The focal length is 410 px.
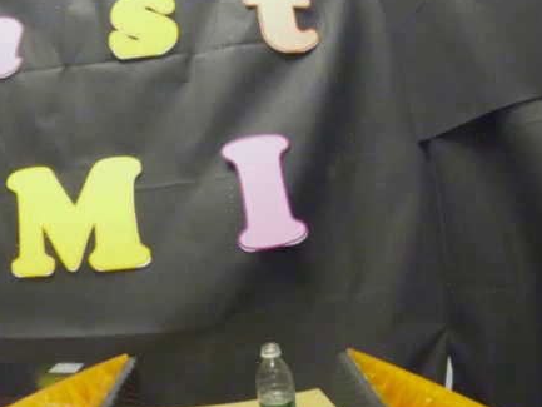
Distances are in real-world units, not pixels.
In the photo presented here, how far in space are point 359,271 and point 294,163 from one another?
1.157 ft

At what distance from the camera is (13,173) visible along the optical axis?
2.822ft

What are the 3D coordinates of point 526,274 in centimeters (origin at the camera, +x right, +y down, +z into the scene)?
(56.1, 17.2, 73.9)

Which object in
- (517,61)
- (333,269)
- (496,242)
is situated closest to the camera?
(517,61)

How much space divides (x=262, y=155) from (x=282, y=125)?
4.32 inches

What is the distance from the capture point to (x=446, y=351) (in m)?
0.992

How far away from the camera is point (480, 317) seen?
0.879m

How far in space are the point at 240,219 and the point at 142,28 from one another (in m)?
0.683

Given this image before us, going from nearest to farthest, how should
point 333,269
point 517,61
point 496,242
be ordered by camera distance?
point 517,61 < point 496,242 < point 333,269

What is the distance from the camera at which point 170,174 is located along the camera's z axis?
3.188ft

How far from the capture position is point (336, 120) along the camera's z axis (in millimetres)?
1077

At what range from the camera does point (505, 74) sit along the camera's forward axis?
732 millimetres

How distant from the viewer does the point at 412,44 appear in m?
1.047

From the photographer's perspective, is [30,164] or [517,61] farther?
[30,164]

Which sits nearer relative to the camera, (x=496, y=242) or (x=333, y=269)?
(x=496, y=242)

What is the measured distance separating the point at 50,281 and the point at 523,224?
1.086 meters

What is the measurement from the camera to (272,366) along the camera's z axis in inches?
23.50

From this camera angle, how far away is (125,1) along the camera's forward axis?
102.4 cm

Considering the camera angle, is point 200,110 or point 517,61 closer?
point 517,61

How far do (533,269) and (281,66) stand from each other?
874 mm

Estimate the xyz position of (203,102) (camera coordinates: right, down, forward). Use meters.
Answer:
(-0.172, -0.301, 1.017)

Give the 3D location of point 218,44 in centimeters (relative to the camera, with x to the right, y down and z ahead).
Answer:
(-13.9, -51.3, 106.4)

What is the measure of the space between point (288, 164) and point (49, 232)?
623 millimetres
